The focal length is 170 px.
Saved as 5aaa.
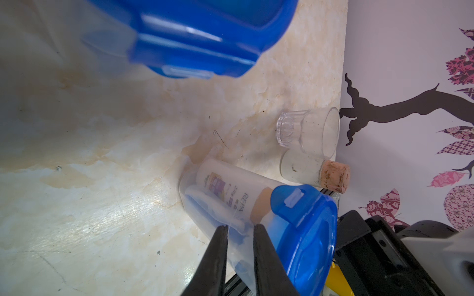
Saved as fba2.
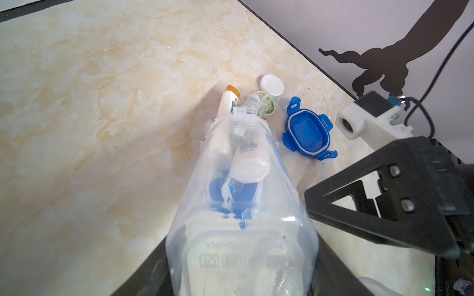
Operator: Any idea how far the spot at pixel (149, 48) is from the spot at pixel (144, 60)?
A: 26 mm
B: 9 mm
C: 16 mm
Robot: A
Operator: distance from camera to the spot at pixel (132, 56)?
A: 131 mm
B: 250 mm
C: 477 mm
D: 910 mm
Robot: B
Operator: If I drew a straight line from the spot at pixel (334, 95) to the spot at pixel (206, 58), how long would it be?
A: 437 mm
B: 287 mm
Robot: B
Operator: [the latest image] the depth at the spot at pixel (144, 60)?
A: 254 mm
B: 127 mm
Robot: A
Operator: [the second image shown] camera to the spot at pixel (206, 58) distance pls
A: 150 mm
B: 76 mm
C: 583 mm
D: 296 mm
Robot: D
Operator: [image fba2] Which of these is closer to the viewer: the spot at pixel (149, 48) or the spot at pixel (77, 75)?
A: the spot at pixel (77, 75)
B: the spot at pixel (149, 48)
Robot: A
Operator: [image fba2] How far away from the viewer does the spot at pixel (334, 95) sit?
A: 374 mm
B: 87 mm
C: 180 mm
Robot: A
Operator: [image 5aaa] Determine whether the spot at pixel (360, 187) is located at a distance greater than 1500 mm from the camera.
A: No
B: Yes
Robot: A
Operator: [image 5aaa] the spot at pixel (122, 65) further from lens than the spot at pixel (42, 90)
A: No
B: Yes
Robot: B
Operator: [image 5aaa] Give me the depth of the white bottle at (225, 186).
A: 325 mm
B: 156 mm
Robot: B
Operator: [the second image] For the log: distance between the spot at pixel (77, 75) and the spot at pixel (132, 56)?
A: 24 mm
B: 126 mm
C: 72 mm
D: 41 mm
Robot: C
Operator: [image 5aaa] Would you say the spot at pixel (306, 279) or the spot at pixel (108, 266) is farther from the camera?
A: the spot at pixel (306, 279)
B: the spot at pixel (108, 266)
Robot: B
